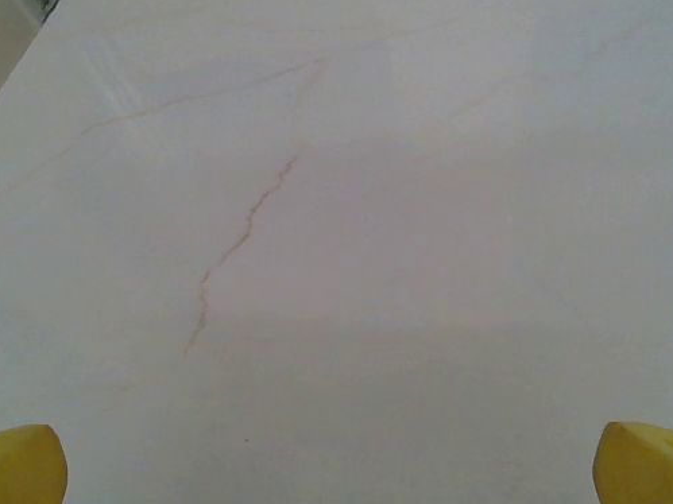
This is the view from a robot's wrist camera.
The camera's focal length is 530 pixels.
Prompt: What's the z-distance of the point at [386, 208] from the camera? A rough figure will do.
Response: Around 21 cm

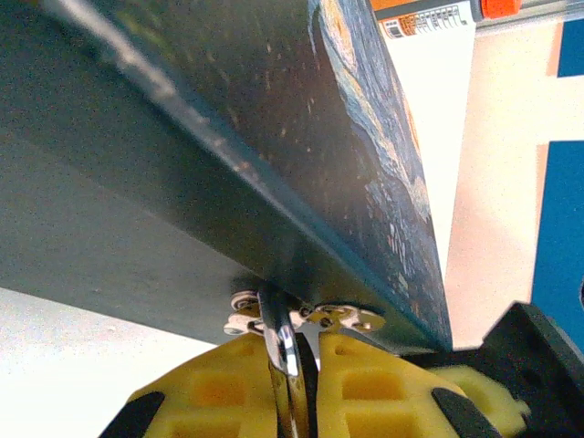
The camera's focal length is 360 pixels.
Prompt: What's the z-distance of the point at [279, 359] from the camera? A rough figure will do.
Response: Around 6 cm

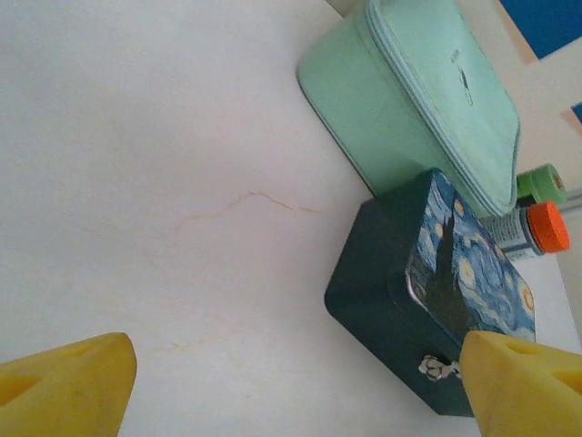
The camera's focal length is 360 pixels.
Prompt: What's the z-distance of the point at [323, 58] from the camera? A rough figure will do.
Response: Around 30 cm

